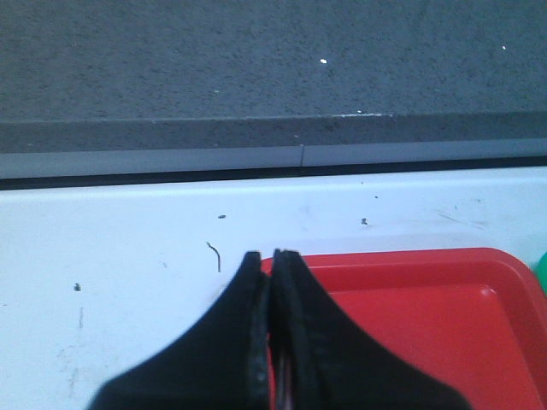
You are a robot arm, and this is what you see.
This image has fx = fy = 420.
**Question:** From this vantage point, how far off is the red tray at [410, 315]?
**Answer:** 373mm

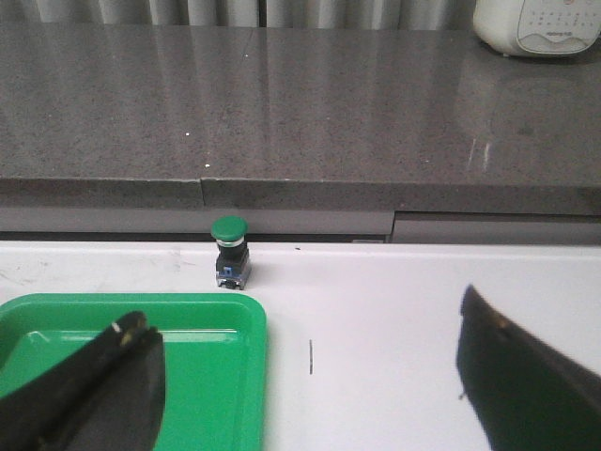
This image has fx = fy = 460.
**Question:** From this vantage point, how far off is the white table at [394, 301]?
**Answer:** 500mm

